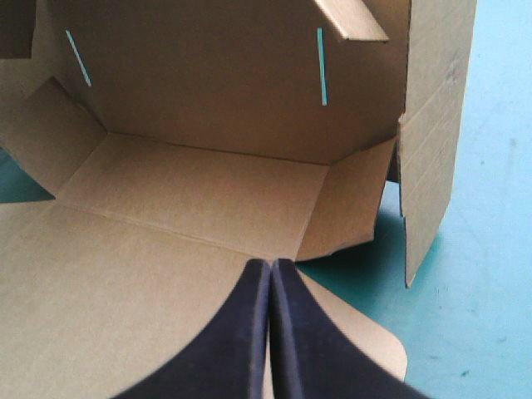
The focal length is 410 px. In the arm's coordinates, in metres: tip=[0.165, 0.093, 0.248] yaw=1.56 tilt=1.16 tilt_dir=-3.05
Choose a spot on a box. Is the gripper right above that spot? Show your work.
Box: pixel (202, 137)
Where the gripper would land: below the image
Error right in the image ≈ -0.093 m
Error up in the image ≈ 0.248 m
Image right, in the arm's axes = (cos(yaw), sin(yaw)) = (cos(1.56), sin(1.56)) = (0.011, 1.000)
Image up, in the arm's axes = (-sin(yaw), cos(yaw)) = (-1.000, 0.011)
Move = error right * image right + error up * image up = -0.093 * (0.011, 1.000) + 0.248 * (-1.000, 0.011) = (-0.249, -0.090) m
Target = tip + move = (0.165, 0.093) + (-0.249, -0.090) = (-0.084, 0.003) m
Distance to move = sqrt((-0.249)^2 + (-0.090)^2) = 0.265 m
Lined up (within 0.02 m)? 0.265 >= 0.02, so no
